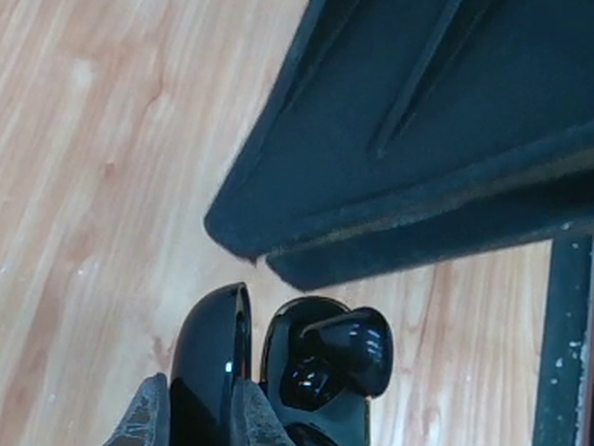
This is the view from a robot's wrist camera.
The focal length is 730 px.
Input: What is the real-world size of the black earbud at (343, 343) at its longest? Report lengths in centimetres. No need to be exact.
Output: Roughly 2 cm at its longest.
